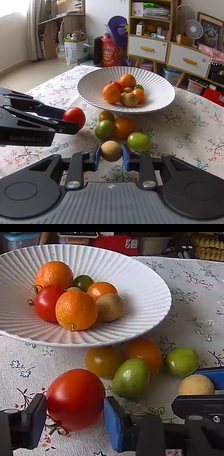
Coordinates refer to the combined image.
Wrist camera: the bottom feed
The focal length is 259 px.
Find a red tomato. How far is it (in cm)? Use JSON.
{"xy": [76, 399], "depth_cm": 14.0}
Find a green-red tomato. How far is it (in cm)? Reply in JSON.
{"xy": [131, 377], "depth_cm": 17.8}
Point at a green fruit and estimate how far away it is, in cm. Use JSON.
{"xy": [181, 361], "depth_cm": 20.0}
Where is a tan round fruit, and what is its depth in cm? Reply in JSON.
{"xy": [196, 385], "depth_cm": 15.6}
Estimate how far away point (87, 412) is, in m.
0.142
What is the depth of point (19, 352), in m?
0.228
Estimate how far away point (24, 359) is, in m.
0.222
